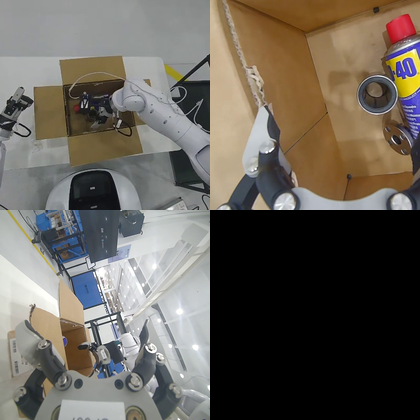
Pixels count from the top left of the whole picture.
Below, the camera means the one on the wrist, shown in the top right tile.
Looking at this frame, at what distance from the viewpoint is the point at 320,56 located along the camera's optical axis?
26.4 cm

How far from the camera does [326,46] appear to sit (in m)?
0.256

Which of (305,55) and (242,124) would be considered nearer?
(242,124)

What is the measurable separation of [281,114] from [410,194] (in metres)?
0.136

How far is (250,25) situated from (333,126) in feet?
0.656

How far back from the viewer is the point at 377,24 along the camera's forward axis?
0.708ft

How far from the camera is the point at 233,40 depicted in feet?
0.454

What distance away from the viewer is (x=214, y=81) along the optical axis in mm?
143

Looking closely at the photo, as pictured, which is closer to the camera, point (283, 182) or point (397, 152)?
point (283, 182)

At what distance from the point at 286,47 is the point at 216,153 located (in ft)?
0.436

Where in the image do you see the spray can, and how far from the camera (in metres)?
(417, 77), 0.160 metres

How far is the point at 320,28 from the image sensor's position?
0.249 m

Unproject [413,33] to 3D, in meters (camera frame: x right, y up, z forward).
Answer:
(0.119, 0.088, 0.164)

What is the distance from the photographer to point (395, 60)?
0.174 m

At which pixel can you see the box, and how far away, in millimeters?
(277,48), 185 millimeters

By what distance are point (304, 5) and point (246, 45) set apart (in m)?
0.079

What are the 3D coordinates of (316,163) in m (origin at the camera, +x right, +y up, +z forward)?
(0.002, -0.078, 0.209)

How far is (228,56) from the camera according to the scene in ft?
0.446
